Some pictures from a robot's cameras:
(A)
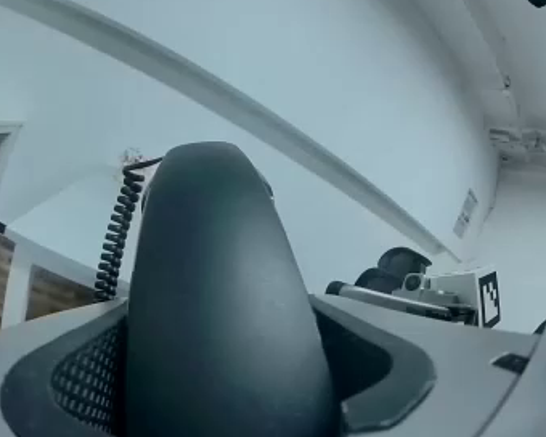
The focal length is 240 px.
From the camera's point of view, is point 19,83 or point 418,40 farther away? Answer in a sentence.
Point 418,40 is further.
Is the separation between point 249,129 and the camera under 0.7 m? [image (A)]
No
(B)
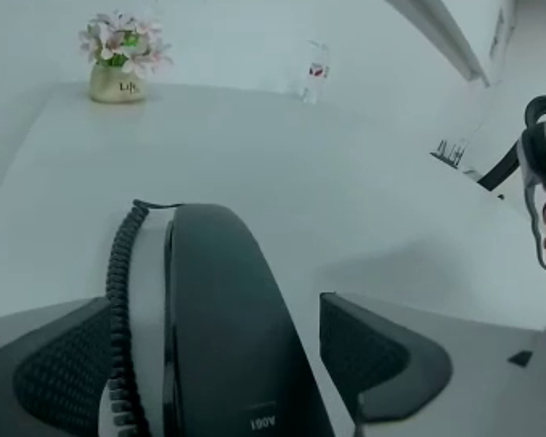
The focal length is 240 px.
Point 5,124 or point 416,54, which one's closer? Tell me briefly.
Going with point 5,124.
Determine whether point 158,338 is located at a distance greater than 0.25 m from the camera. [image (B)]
No
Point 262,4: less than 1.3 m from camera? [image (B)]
Yes
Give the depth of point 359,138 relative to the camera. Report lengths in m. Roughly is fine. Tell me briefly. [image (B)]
Somewhere near 0.6 m.
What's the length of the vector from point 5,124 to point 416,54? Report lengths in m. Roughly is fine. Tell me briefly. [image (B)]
Around 2.1 m.
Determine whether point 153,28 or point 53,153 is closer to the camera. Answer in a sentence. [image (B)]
Point 53,153 is closer to the camera.
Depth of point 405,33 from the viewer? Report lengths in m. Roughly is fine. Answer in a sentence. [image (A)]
I'd estimate 1.6 m.
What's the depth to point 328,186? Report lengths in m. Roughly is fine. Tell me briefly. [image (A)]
Around 1.8 m.
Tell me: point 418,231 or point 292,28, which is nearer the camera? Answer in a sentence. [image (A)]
Point 292,28 is closer.
